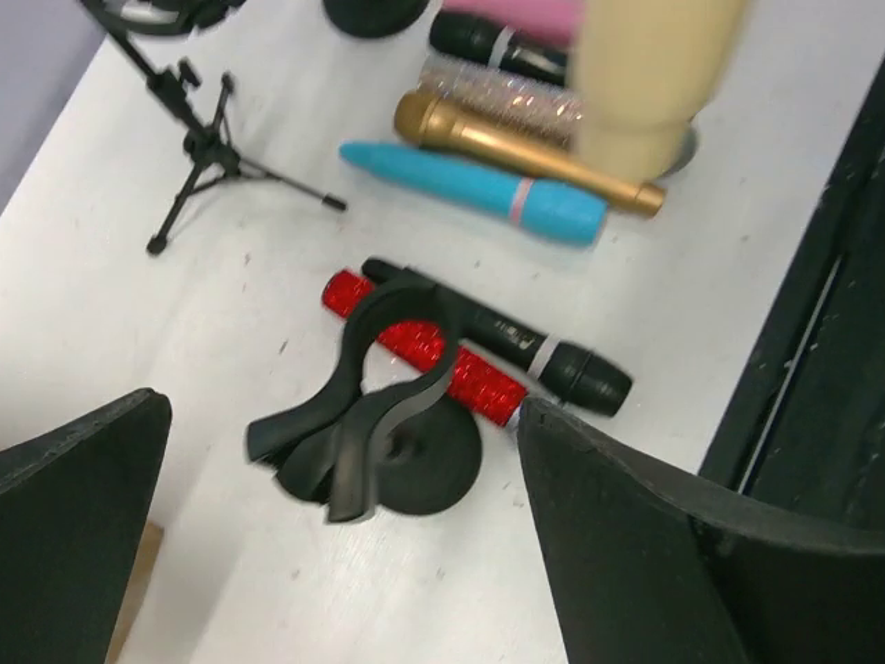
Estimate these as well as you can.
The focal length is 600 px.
**gripper pushed 40 cm where it points... still short of the red microphone? Write 1 for yes and 0 for no.**
0

**Teleop check — nudging the hand 70 cm forward, would it still be short of the tripod stand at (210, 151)? Write 1 for yes and 0 for no.**
0

**Should the jaws be shifted right to match up with the tripod stand? Write 1 for yes and 0 for no.**
0

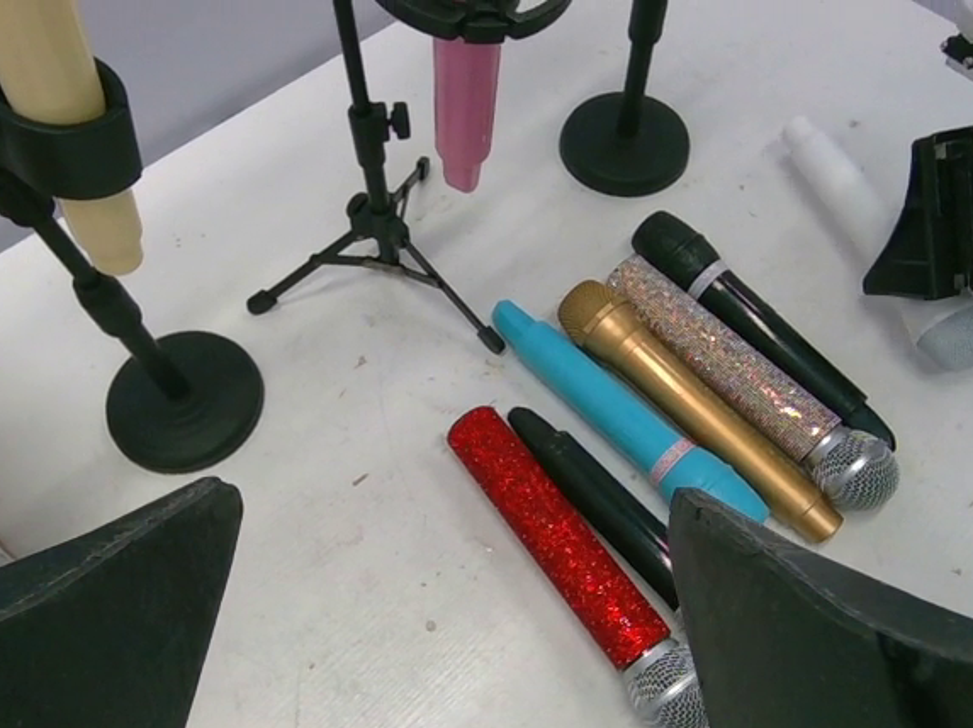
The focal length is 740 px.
**gripper pushed 4 cm where it points... still short of the red microphone at (625, 627)? Write 1 for yes and 0 for no.**
1

**Teleop check — nudging the hand 50 cm forward, would it still be short of the pink microphone at (466, 63)? Write 1 for yes and 0 for no.**
0

**Should the jaws be shifted right to match up with the tripod stand at (376, 207)? Write 1 for yes and 0 for no.**
0

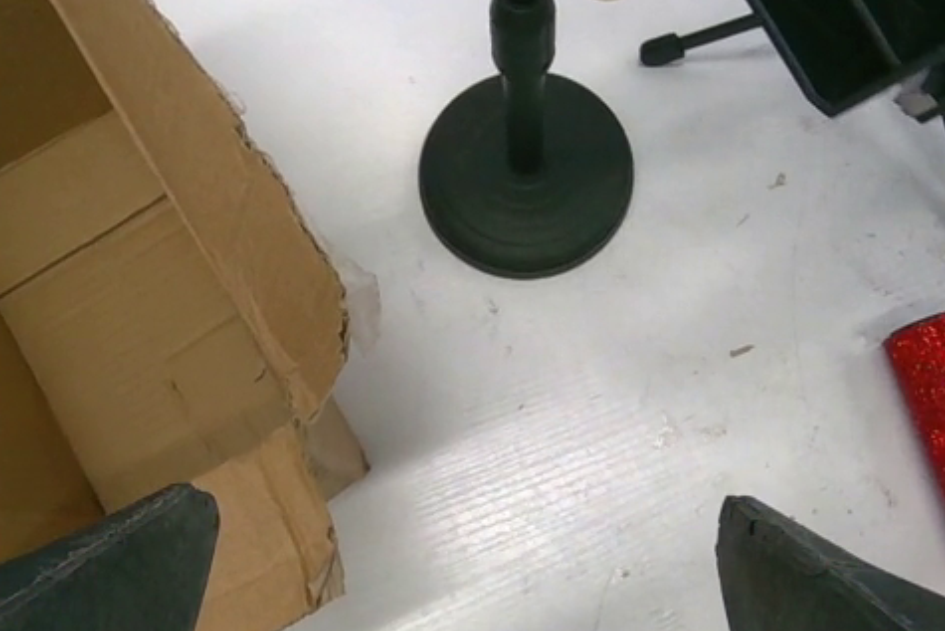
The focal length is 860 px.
**gripper pushed 15 cm where it points... still short of the tripod stand at (661, 52)? Write 1 for yes and 0 for no.**
1

**Should the jaws be shifted right to match up with the tripod stand at (661, 52)? Write 1 for yes and 0 for no.**
1

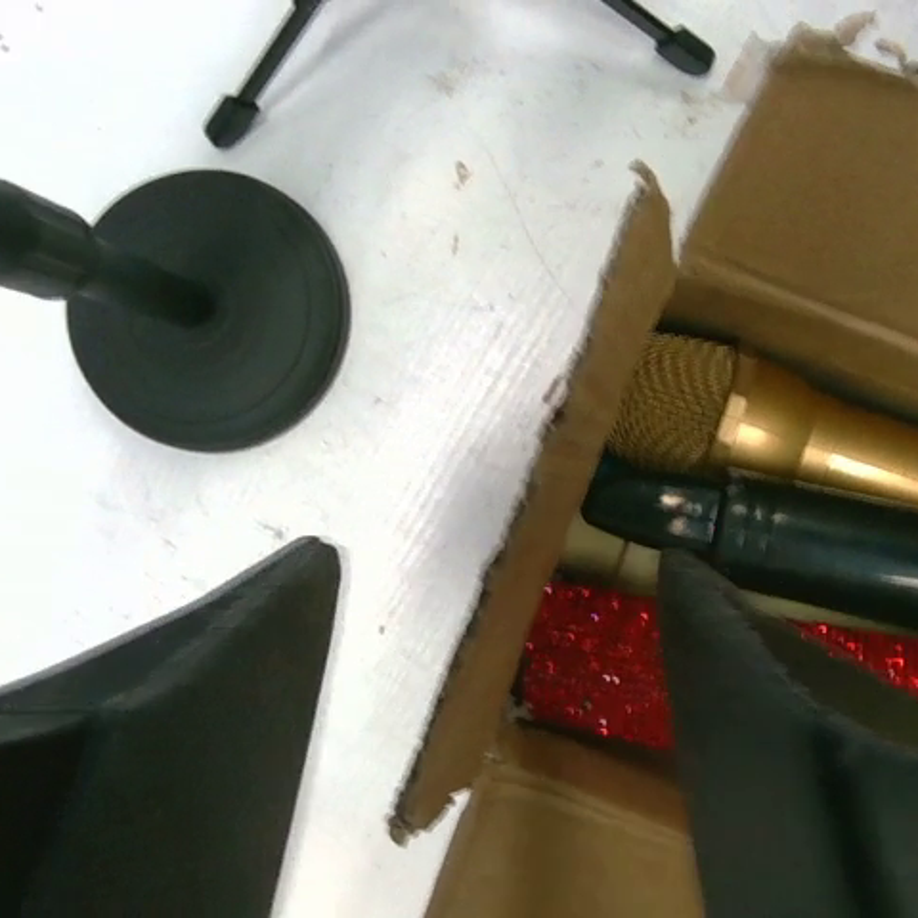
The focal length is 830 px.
**gripper pushed 10 cm where it points... still short of the small tripod stand at (685, 52)? Write 1 for yes and 0 for no.**
1

**Should the jaws be shifted right to match up with the small tripod stand at (685, 52)? Write 1 for yes and 0 for no.**
1

